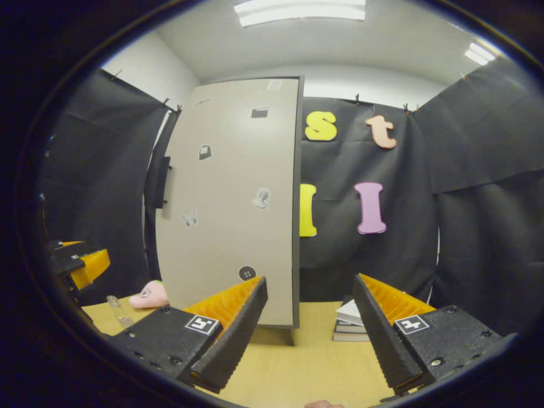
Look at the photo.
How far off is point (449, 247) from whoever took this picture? That's 20.6in.
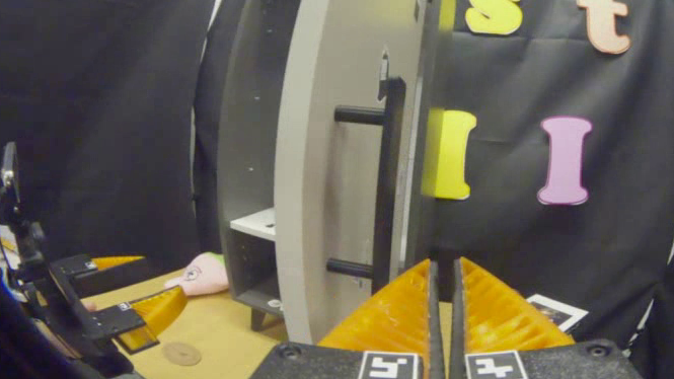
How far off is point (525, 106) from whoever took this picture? That's 30.8in.
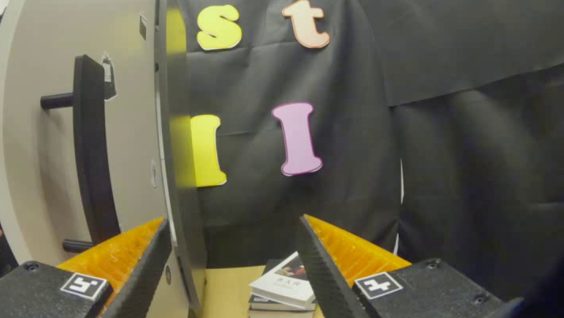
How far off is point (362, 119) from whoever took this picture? That's 35.8in.
